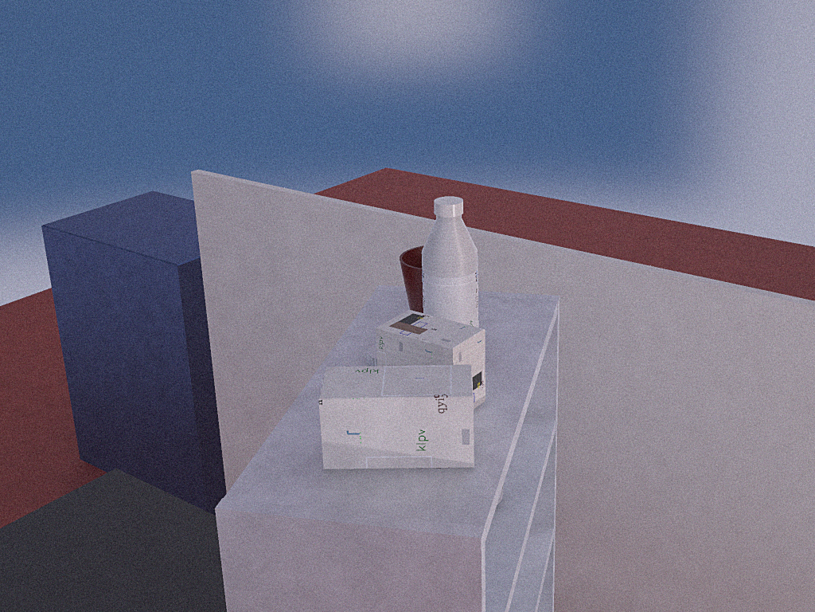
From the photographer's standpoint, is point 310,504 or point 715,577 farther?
point 715,577

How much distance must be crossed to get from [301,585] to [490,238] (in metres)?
1.026

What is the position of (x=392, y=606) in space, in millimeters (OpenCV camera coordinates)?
(-13, 255, 956)

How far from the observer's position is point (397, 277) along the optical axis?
2074mm

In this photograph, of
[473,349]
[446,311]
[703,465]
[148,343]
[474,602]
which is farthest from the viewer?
[148,343]

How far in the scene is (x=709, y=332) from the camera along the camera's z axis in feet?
5.568

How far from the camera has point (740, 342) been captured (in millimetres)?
1669

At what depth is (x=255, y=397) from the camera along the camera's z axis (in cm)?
246.4

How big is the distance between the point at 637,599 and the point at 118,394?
218.2 cm

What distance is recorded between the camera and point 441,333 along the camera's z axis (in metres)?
1.092

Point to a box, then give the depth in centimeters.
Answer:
(397, 417), 99.4 centimeters

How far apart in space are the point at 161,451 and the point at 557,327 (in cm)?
246.4

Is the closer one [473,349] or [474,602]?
[474,602]

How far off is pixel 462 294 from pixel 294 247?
110.6 cm

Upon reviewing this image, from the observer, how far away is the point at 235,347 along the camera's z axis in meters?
2.451

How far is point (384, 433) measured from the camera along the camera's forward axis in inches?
39.39

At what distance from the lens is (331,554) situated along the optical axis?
95.1 centimetres

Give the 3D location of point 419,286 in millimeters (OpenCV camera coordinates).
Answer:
(13, -22, 1266)
